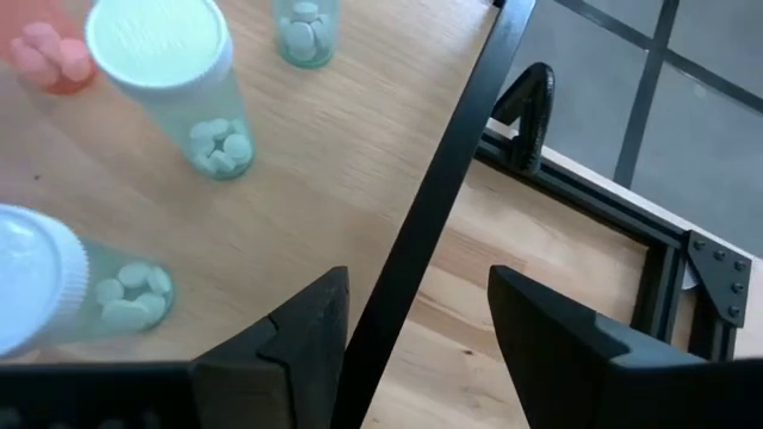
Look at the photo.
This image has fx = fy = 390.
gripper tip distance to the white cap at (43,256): 0.118 m
